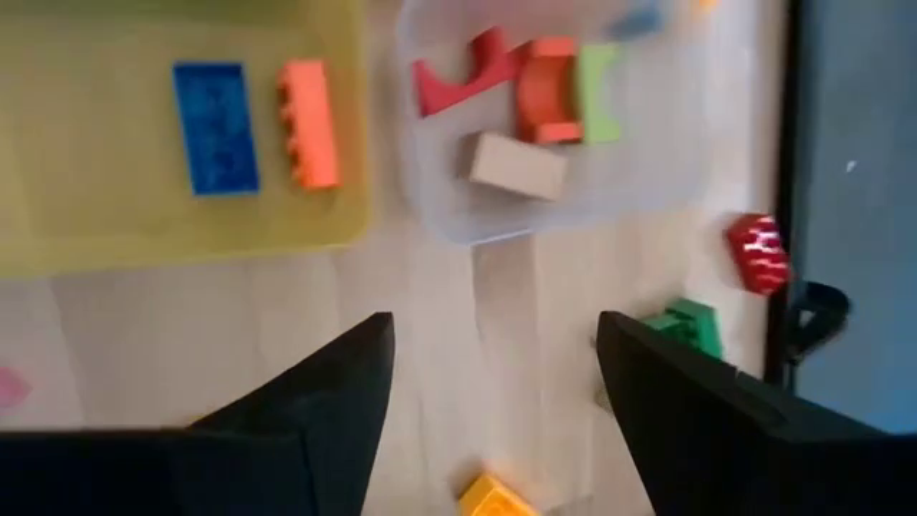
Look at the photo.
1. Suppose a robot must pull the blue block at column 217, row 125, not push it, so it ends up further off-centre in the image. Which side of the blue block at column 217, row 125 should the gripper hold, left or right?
left
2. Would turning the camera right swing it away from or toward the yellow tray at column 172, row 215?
away from
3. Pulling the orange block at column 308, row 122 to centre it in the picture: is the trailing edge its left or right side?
left
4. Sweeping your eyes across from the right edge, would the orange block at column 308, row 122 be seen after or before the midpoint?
after
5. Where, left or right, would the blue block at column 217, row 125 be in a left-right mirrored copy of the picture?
right
